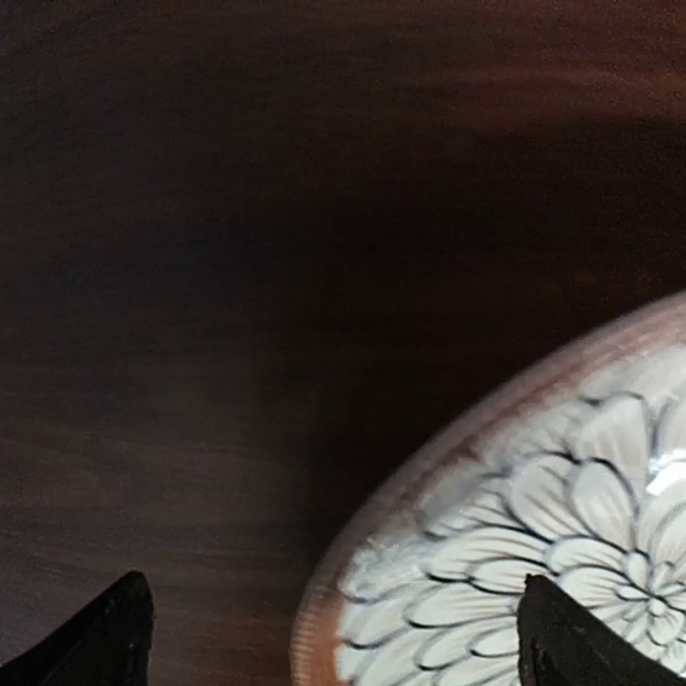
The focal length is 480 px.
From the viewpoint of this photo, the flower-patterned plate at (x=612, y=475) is 10.3 cm away.
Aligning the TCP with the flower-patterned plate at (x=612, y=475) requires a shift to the right.
